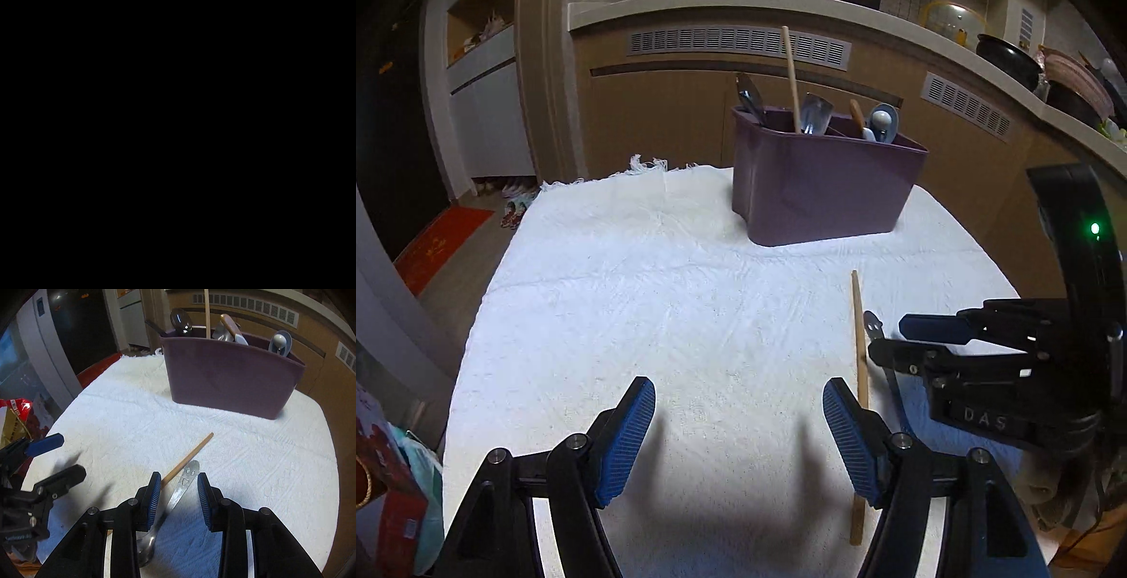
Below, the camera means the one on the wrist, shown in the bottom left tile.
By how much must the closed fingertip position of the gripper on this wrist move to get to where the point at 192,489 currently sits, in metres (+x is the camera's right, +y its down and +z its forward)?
(0.014, 0.016, 0.008)

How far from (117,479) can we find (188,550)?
113 mm

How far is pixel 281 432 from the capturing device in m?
0.165

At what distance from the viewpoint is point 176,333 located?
0.150 m

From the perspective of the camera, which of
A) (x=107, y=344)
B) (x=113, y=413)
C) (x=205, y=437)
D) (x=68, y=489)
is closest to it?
(x=68, y=489)

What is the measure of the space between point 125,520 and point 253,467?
14.5cm

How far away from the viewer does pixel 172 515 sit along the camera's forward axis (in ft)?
0.406

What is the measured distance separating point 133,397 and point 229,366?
0.544 feet

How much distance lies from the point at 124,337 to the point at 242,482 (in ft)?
7.888

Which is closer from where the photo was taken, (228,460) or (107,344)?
(228,460)

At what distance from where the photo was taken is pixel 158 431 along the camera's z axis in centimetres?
18.2

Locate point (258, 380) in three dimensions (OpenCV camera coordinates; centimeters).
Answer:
(9.8, -7.3, 13.5)

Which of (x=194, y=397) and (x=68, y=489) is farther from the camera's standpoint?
(x=194, y=397)

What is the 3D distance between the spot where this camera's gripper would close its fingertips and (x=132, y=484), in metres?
0.057

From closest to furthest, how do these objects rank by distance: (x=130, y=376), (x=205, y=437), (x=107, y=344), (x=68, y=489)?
(x=68, y=489) < (x=205, y=437) < (x=130, y=376) < (x=107, y=344)

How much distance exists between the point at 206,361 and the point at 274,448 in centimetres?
14.2

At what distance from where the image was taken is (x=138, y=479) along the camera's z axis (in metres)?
0.147

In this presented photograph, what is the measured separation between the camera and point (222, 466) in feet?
0.488

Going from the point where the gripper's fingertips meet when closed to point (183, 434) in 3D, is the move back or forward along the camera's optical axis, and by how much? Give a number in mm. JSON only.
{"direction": "forward", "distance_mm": 47}

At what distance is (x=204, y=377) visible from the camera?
0.516ft

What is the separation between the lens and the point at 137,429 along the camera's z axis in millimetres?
186

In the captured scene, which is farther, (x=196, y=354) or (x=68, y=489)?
(x=196, y=354)

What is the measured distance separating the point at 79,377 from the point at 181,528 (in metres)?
2.303

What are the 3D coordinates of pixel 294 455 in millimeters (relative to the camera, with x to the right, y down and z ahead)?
(166, 23, 142)

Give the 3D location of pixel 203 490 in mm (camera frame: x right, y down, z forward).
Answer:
(19, 39, 99)

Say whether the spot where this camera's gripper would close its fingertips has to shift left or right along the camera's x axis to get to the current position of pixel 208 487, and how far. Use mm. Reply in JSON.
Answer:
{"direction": "right", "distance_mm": 21}

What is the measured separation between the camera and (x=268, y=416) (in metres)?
0.175
